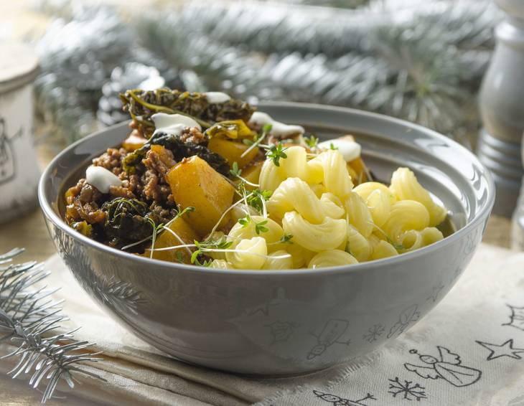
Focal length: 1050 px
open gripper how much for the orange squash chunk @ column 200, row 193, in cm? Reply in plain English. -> A gripper closing on the orange squash chunk @ column 200, row 193 needs an opening of about 2.8 centimeters.
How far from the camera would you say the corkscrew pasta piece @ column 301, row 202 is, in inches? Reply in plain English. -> The camera is separated from the corkscrew pasta piece @ column 301, row 202 by 15.9 inches.
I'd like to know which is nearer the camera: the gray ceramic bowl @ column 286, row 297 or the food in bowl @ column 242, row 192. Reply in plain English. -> Comparing how far the gray ceramic bowl @ column 286, row 297 and the food in bowl @ column 242, row 192 are from the camera, the nearer is the gray ceramic bowl.
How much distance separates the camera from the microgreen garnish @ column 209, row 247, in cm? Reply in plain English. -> The distance from the camera to the microgreen garnish @ column 209, row 247 is 40.2 centimeters.
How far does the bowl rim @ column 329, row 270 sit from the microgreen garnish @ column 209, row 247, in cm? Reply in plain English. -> The 3D distance between the microgreen garnish @ column 209, row 247 and the bowl rim @ column 329, row 270 comes to 5.7 centimeters.
